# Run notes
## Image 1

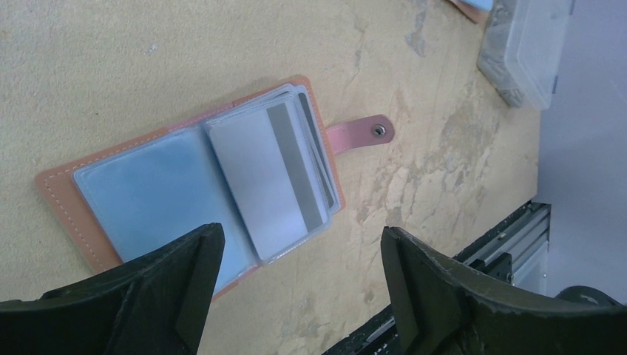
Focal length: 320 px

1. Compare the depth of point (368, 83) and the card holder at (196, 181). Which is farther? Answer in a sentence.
Ranking point (368, 83) and the card holder at (196, 181) by depth, the farther comes out as point (368, 83).
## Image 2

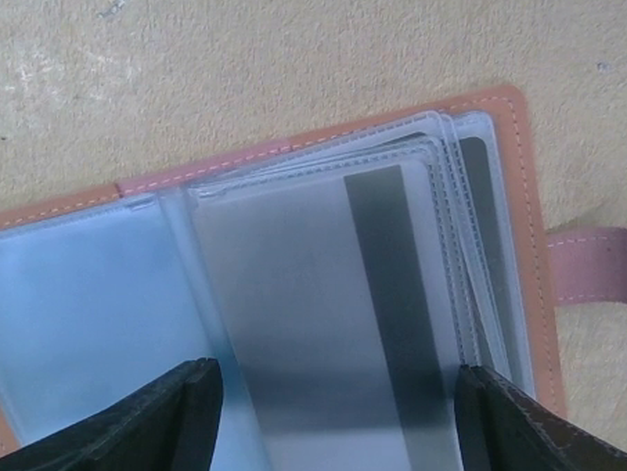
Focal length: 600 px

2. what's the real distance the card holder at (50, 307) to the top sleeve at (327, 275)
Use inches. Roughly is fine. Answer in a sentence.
The direct distance between the card holder at (50, 307) and the top sleeve at (327, 275) works out to 3in.
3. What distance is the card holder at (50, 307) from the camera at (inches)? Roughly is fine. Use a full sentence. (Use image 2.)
The distance between the camera and the card holder at (50, 307) comes out to 6in.
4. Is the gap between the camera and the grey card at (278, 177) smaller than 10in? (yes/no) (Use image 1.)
yes
